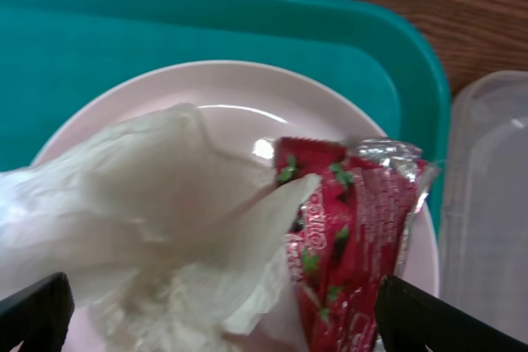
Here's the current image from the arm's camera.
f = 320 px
The distance from the fingertips to the crinkled red wrapper at (345,233) is 6.0 cm.
